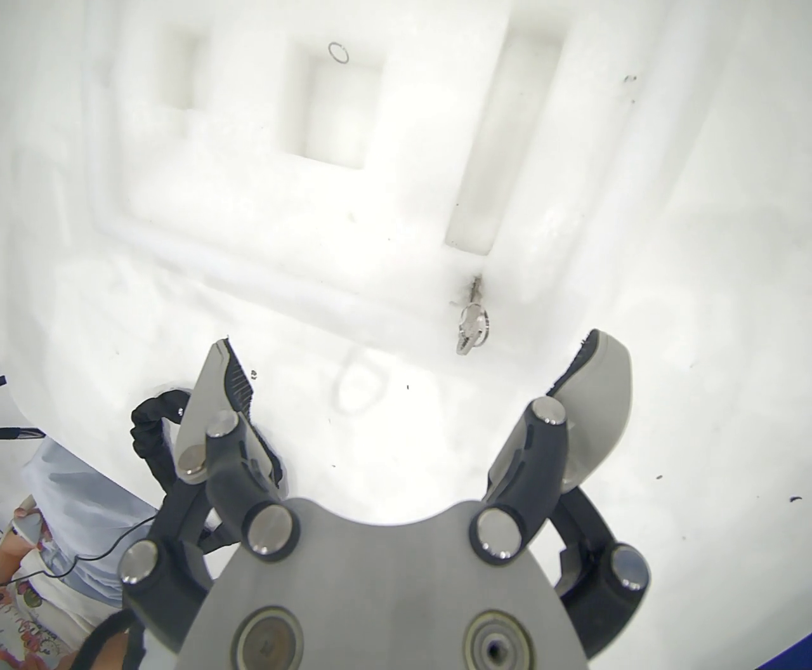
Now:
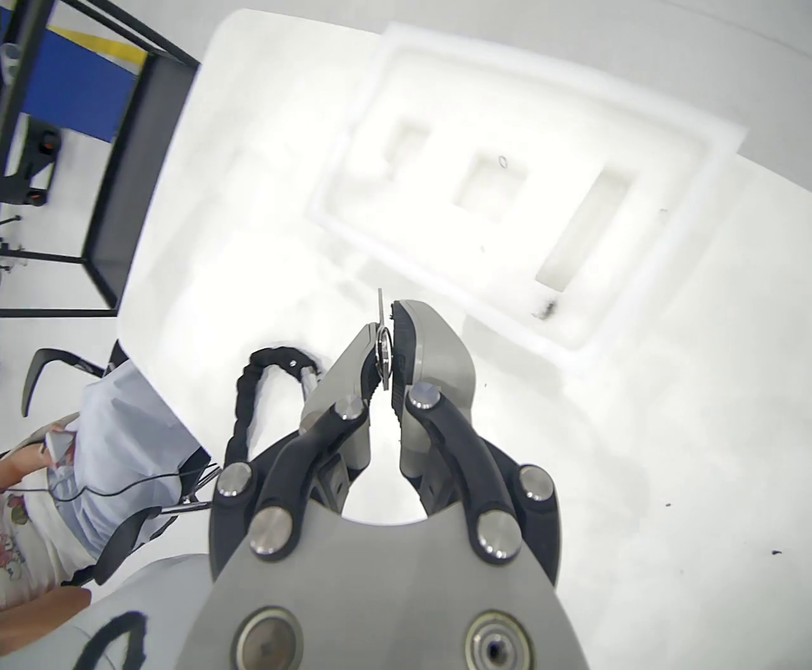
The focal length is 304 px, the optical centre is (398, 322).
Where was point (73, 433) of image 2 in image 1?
[39, 511]
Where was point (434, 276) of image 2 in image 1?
[293, 279]
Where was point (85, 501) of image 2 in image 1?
[84, 567]
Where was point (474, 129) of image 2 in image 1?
[275, 3]
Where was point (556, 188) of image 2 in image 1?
[438, 76]
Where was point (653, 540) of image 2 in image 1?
[655, 520]
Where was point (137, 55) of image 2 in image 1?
out of view
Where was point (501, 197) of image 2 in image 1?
[355, 117]
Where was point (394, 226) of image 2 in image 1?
[216, 209]
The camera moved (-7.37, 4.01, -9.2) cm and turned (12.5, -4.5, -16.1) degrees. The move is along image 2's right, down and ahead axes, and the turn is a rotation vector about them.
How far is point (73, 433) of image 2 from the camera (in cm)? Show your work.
In image 1: (39, 511)
Lens distortion: too large to triangulate
Depth ≈ 61.8 cm
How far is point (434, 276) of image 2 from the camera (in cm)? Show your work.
In image 1: (293, 279)
Lens distortion: small
With the camera's turn undone = (293, 279) rotated by (-12.5, 4.5, 16.1) degrees = (327, 322)
Parallax in x = 327 - 434 = -107 px
Pixels from centre = 327 - 398 = -71 px
Depth = (focal length * move right - pixels from centre * move ahead) / parallax = (304 * (-7.37) - (-71) * (-9.2)) / (-107) = (-2240.48 - 653.2) / (-107) = -2893.68 / (-107) = 27.0 cm
